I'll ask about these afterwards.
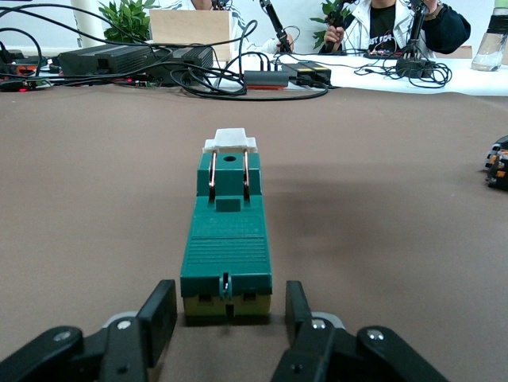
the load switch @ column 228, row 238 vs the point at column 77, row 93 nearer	load switch @ column 228, row 238
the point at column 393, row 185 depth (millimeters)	281
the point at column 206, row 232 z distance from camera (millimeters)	168
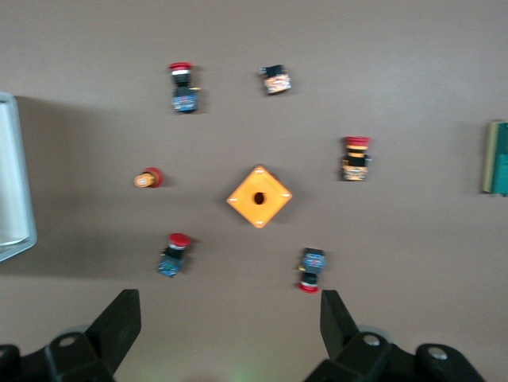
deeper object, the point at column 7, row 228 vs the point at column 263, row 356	point at column 263, row 356
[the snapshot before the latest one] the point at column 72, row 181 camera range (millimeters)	275
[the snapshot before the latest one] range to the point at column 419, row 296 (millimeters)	170
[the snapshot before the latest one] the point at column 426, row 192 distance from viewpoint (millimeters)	271
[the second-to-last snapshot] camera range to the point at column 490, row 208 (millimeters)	250
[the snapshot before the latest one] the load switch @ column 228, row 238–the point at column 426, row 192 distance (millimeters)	199
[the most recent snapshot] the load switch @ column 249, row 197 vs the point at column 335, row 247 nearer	load switch @ column 249, row 197
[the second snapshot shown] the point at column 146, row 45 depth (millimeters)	524
